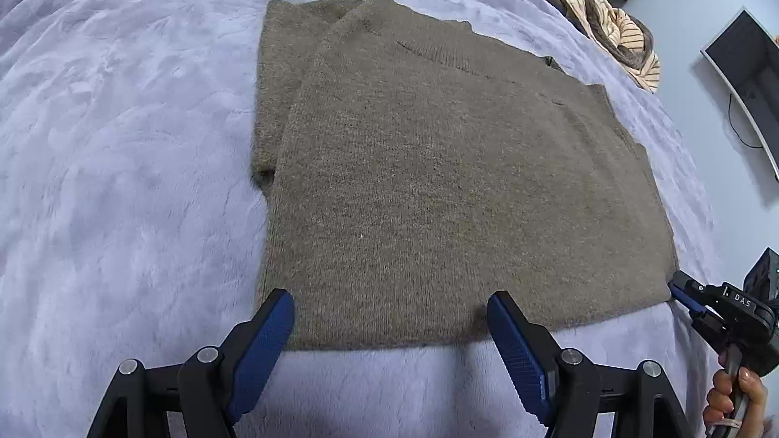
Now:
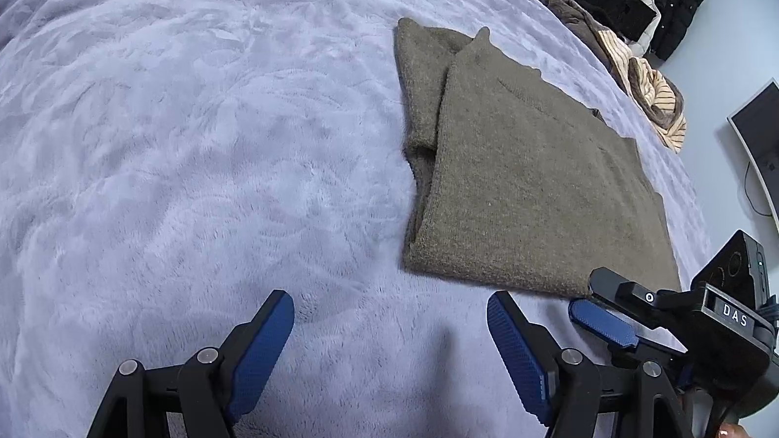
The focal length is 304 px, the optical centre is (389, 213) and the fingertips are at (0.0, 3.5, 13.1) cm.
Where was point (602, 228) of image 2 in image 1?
[565, 217]
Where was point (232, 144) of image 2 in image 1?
[69, 224]
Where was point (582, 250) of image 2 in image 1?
[533, 261]
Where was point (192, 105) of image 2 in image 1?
[44, 186]
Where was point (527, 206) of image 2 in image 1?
[431, 220]
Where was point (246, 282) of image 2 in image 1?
[88, 377]
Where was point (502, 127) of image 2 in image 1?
[394, 108]
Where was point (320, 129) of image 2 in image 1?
[148, 179]
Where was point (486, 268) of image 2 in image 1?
[350, 336]
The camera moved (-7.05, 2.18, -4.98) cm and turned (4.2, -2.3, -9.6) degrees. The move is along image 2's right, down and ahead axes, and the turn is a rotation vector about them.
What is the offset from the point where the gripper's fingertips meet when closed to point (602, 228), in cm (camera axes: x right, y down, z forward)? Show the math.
In image 1: (565, 217)
Lens distortion: significant, but it mostly cancels in the depth
With the camera's turn undone = (565, 217) rotated by (-4.2, 2.3, 9.6) degrees = (578, 271)
Parallax in y = 271 - 228 = 43 px
Pixels from centre = 271 - 213 = 58 px
Depth = (focal length * move down - pixels from centre * move ahead) / parallax = (304 * 2.18 - 58 * (-4.98)) / 43 = (662.72 - (-288.84)) / 43 = 951.56 / 43 = 22.1 cm
Right of the camera: about 18.9 cm
Down from the camera: about 1.3 cm
From the fingertips = (right, down, depth) - fingertips = (18.9, 1.3, 22.1) - (0.0, 3.5, 13.1) = (18.9, -2.2, 9.0) cm
If I closed now, would that point be between the fingertips? no
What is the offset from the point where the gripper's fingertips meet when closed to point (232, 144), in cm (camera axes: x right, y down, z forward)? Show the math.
In image 1: (69, 224)
Lens distortion: too large to triangulate
Estimated depth: about 14.2 cm
Right of the camera: about -8.3 cm
Down from the camera: about -3.6 cm
From the fingertips = (right, down, depth) - fingertips = (-8.3, -3.6, 14.2) - (0.0, 3.5, 13.1) = (-8.3, -7.1, 1.1) cm
If I closed now, would that point be between the fingertips? no
